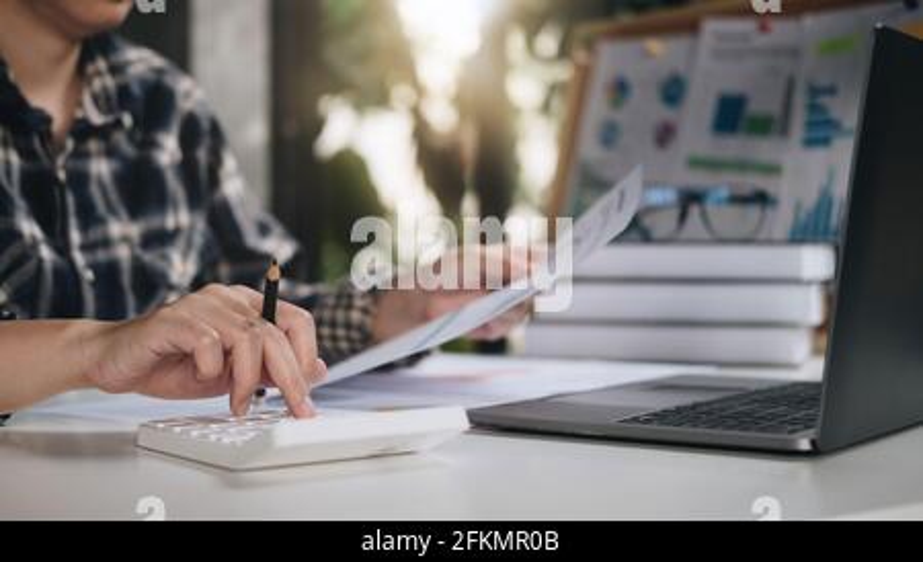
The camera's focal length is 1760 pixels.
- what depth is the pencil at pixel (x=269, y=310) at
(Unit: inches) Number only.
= 40
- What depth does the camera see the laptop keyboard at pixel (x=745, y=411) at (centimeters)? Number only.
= 105
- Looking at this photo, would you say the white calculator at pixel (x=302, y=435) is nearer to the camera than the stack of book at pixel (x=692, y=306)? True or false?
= True
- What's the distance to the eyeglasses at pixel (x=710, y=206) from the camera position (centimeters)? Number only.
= 172
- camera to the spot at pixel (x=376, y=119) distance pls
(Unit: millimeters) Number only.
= 2265
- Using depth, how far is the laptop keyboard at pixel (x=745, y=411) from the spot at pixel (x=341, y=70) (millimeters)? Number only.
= 1287
